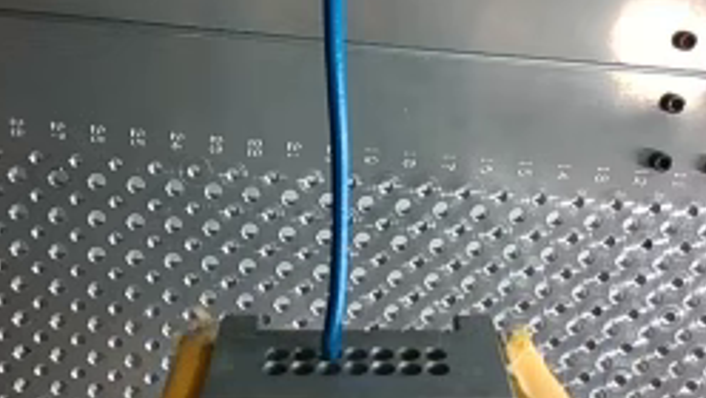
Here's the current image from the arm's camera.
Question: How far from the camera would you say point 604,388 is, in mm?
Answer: 478 mm.

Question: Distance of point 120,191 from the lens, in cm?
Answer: 44.3 cm.

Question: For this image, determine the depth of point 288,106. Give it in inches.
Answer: 17.1 in.

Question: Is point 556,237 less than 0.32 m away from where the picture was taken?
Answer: No.

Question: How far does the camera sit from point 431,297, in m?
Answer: 0.462 m.

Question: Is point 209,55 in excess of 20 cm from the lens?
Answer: Yes.

